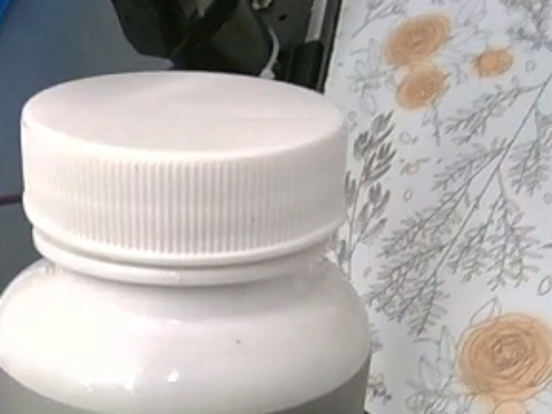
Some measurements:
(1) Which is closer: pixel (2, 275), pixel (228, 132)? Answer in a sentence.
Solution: Between pixel (2, 275) and pixel (228, 132), the one that comes first in depth is pixel (228, 132).
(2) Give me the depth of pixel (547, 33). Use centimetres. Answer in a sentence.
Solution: The distance between the lens and pixel (547, 33) is 41.9 centimeters.
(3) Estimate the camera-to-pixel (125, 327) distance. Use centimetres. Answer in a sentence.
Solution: The camera sees pixel (125, 327) at a depth of 7.8 centimeters.
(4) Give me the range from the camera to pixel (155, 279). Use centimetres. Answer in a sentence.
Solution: The distance from the camera to pixel (155, 279) is 7.6 centimeters.
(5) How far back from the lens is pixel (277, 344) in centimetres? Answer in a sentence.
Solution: The camera sees pixel (277, 344) at a depth of 8.0 centimeters.
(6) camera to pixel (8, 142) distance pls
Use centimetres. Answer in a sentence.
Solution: From where the picture was taken, pixel (8, 142) is about 64.2 centimeters away.
